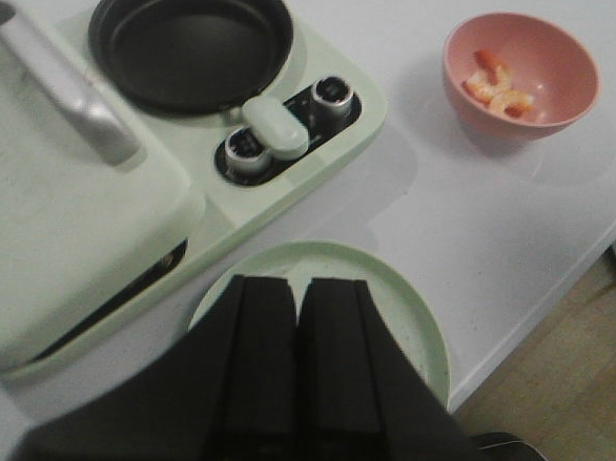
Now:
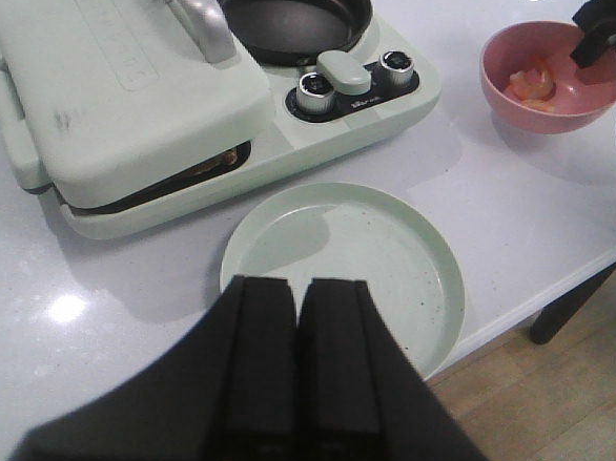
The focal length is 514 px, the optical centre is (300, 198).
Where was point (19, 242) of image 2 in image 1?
out of view
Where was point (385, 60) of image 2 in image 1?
[319, 91]
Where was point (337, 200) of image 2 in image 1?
[294, 260]
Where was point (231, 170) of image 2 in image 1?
[169, 272]
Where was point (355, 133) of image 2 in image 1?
[301, 187]
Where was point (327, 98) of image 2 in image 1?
[262, 158]
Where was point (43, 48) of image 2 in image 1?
out of view
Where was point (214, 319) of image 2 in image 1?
on the gripper
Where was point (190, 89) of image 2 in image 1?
[97, 207]
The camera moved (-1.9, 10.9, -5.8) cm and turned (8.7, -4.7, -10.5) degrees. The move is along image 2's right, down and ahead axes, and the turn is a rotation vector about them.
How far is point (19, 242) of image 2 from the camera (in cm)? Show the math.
Match in image 1: out of view, so can't triangulate
Depth ≈ 41.4 cm
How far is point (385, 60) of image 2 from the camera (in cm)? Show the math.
Match in image 1: (319, 91)
Lens distortion: small
Without the rotation = (319, 91) rotated by (-8.7, 4.7, 10.5) degrees = (372, 179)
Parallax in y = 179 - 60 = 119 px
Pixels from centre = 179 - 198 = -19 px
Depth = (focal length * move down - pixels from centre * move ahead) / parallax = (514 * 10.9 - (-19) * (-5.8)) / 119 = (5602.6 - 110.2) / 119 = 5492.4 / 119 = 46.2 cm
